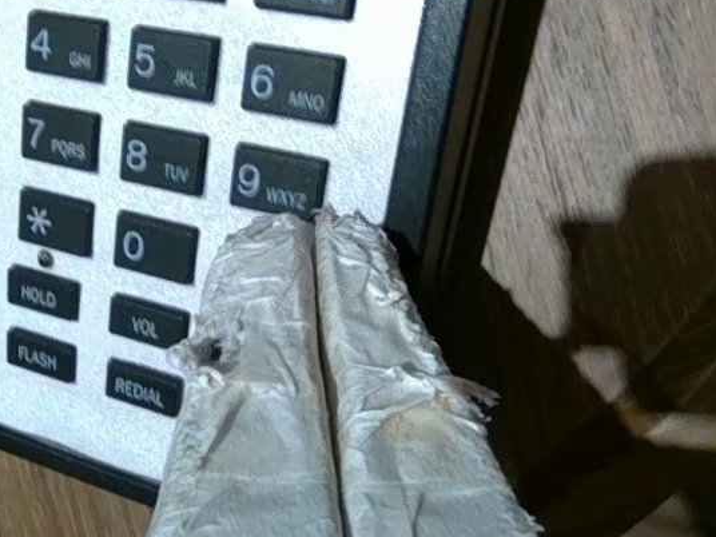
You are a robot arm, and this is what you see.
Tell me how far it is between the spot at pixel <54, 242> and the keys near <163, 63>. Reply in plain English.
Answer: roughly 1.5 inches
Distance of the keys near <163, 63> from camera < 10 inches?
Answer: Yep.
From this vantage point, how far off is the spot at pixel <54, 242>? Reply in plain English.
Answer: 5.9 inches or so.
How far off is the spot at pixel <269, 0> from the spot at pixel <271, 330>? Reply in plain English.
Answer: I'd say 2.1 inches.
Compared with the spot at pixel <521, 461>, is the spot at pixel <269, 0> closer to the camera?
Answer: Yep.
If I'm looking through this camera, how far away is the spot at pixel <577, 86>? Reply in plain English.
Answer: 6.3 inches, roughly.
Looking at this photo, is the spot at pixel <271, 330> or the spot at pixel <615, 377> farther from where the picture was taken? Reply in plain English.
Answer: The more distant is the spot at pixel <615, 377>.
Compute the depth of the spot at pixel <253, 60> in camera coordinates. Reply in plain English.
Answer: 5.2 inches or so.
